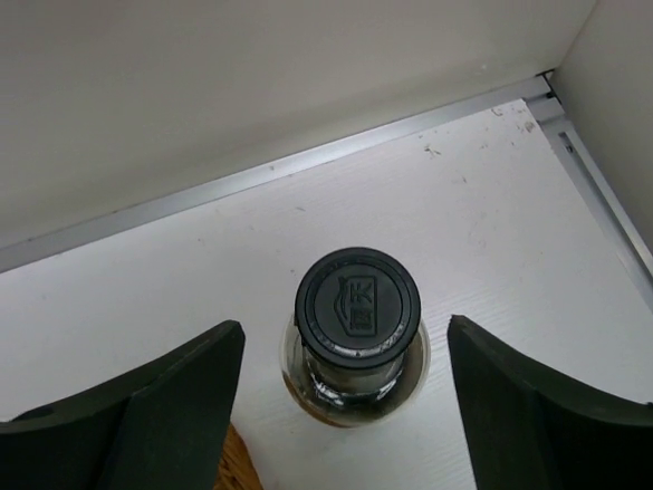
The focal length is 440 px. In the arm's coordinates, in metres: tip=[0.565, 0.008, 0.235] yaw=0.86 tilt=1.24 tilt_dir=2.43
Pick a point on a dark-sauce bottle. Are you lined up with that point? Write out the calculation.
Dark-sauce bottle: at (358, 309)
Spot straight below the gripper: (344, 328)
Offset right in the image ≈ 0.005 m
Offset up in the image ≈ -0.004 m
Image right, in the arm's axes = (cos(yaw), sin(yaw)) = (cos(0.86), sin(0.86)) = (0.652, 0.758)
Image up, in the arm's axes = (-sin(yaw), cos(yaw)) = (-0.758, 0.652)
Move = offset right · image right + offset up · image up = 0.005 · (0.652, 0.758) + (-0.004) · (-0.758, 0.652) = (0.006, 0.001) m
Target = tip + move = (0.565, 0.008) + (0.006, 0.001) = (0.571, 0.009) m
Distance to move = √(0.006² + 0.001²) = 0.006 m
Lined up (within 0.02 m)? 0.006 < 0.02, so yes
